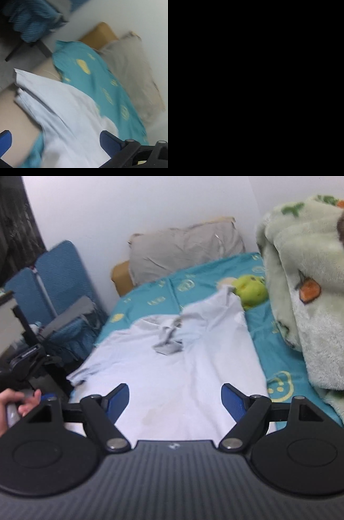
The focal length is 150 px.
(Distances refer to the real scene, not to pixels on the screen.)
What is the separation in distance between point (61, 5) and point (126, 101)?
69.4 centimetres

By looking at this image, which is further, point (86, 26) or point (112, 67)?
point (86, 26)

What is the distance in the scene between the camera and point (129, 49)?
0.939m

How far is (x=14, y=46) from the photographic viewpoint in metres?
0.943

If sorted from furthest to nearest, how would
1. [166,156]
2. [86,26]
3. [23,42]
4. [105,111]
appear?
[86,26], [23,42], [105,111], [166,156]

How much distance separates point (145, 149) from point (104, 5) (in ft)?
3.633

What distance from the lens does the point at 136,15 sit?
0.977m

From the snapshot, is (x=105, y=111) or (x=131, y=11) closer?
(x=105, y=111)

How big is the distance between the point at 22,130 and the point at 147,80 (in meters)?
0.938

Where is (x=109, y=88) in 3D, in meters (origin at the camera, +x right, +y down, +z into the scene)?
(0.135, 0.020, 0.771)

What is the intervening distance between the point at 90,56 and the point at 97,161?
1.829ft

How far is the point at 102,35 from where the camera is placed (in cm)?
95.2

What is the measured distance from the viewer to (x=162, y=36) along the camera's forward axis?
39.39 inches

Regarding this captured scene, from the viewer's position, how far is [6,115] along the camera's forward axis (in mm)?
234

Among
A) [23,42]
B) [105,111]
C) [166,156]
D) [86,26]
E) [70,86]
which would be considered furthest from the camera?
[86,26]

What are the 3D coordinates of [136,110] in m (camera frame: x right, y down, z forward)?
(0.369, 0.173, 0.968)

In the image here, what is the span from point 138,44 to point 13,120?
3.152ft

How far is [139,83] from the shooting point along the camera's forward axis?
3.121 feet

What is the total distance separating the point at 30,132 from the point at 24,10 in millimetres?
660

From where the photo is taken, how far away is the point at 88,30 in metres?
1.080

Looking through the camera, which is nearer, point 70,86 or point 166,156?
point 166,156

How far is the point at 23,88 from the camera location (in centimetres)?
26.9

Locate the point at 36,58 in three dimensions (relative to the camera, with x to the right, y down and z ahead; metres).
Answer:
(-0.366, -0.201, 1.102)
